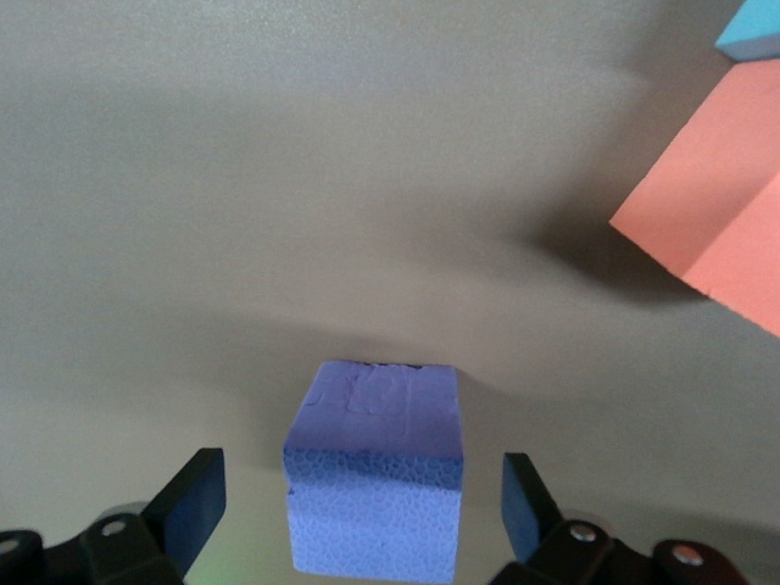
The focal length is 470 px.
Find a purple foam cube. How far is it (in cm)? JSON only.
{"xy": [374, 444], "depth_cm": 15.7}
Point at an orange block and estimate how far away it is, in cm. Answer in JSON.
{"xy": [702, 212], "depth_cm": 12.9}
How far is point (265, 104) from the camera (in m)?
0.170
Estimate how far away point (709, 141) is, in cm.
14.3
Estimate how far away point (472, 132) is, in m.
0.168
